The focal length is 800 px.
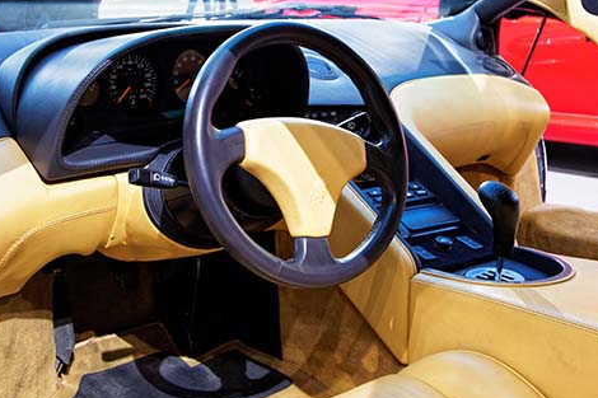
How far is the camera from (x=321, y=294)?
192 cm

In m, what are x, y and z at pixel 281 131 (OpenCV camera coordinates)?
(-0.03, -0.11, 1.29)

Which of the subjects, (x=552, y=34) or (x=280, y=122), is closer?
(x=280, y=122)

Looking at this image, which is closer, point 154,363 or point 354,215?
point 354,215

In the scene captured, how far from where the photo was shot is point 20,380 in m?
1.86

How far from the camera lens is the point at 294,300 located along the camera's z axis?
203 cm

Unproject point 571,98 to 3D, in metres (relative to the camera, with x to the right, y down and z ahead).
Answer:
(1.43, -0.53, 4.16)

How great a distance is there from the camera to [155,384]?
6.82 feet

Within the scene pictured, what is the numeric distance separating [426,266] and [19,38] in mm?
1032

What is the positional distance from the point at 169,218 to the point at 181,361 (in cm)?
69

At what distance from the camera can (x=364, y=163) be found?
1403mm

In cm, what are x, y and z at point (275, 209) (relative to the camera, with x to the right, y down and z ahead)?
(-4, 2, 147)

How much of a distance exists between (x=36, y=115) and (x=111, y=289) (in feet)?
2.64

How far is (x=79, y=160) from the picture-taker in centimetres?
156

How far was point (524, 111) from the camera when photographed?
2387mm

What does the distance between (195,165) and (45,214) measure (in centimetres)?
47

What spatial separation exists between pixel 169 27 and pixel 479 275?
0.86 m

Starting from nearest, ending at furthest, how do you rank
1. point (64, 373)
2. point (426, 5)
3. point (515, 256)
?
1. point (515, 256)
2. point (64, 373)
3. point (426, 5)

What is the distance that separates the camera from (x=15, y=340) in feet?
6.02

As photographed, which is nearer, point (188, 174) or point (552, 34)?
point (188, 174)

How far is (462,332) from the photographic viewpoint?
1393mm

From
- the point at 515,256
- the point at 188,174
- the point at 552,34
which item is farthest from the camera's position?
the point at 552,34

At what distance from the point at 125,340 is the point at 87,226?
0.68 metres
